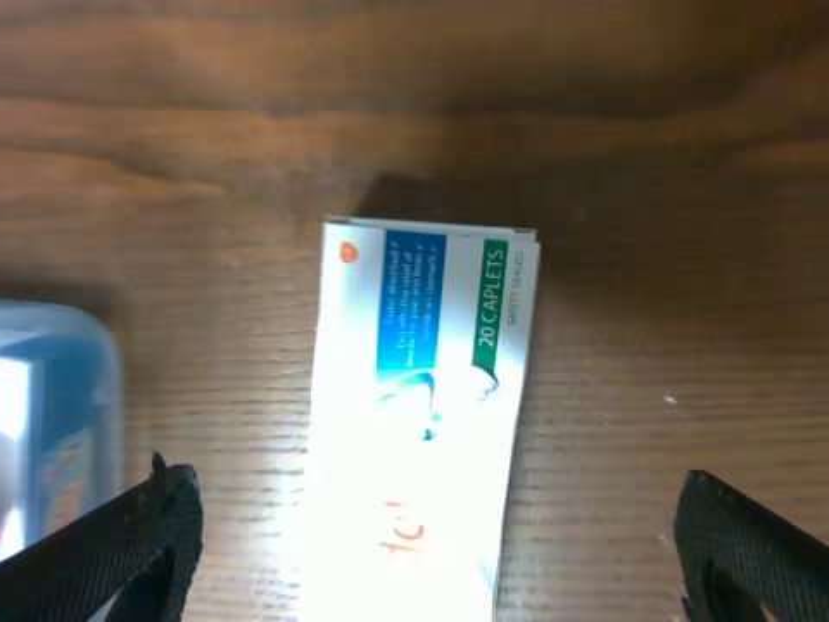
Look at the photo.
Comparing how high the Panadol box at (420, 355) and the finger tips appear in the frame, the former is higher.
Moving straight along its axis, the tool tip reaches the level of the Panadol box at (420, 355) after 0.035 m.
